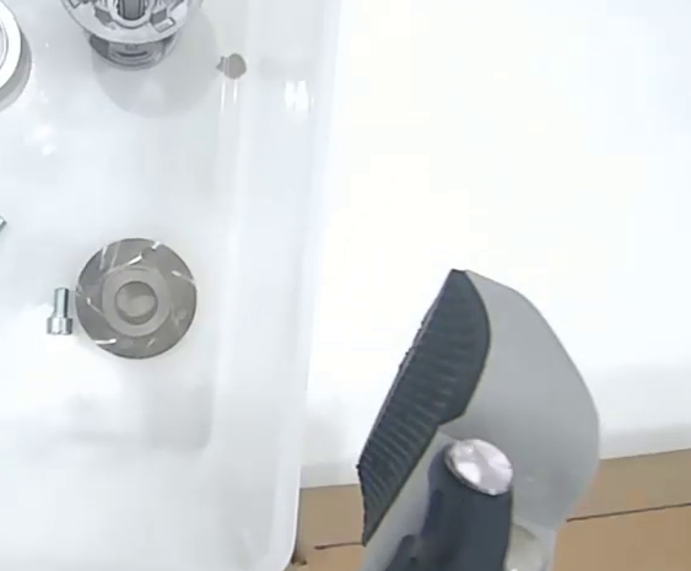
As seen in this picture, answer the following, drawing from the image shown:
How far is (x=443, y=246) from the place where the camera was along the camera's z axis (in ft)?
1.014

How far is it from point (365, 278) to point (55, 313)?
0.487ft

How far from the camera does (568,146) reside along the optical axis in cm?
32.4

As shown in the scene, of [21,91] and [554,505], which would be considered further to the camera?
[21,91]

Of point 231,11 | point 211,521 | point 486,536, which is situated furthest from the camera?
point 231,11

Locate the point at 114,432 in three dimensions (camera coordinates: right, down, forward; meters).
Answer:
(-0.107, 0.073, 0.268)

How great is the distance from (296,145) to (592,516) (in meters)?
0.189

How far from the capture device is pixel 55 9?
238 mm

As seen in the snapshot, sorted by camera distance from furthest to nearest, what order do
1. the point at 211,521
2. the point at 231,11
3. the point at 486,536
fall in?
the point at 231,11
the point at 211,521
the point at 486,536

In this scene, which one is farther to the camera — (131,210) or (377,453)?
(131,210)

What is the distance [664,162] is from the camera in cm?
34.0

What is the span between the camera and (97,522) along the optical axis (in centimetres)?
21.8

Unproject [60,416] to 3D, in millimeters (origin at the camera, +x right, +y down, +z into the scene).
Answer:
(-131, 66, 259)

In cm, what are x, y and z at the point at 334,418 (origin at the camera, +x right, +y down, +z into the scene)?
(-0.7, 6.6, 30.1)

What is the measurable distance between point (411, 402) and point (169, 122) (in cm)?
20.7

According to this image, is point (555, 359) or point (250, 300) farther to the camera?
point (250, 300)

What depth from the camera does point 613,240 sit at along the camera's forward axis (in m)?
0.335

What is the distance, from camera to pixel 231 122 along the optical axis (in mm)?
271

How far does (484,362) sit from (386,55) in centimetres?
23.2

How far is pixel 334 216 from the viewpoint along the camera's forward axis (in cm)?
29.1

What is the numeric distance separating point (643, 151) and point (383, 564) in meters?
0.307

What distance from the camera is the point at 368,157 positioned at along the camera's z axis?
294 mm

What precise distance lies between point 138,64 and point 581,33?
0.218 m
